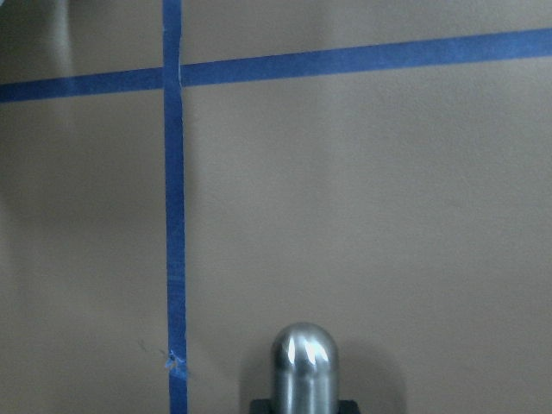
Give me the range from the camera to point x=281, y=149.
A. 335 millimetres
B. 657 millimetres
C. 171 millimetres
C. 171 millimetres
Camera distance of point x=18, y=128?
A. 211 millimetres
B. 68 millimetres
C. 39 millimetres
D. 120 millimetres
A. 211 millimetres
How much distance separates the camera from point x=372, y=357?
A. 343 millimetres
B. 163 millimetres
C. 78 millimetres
B. 163 millimetres
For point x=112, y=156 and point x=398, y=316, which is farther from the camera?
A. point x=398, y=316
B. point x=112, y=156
B. point x=112, y=156
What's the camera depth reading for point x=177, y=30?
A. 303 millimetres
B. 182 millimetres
B. 182 millimetres
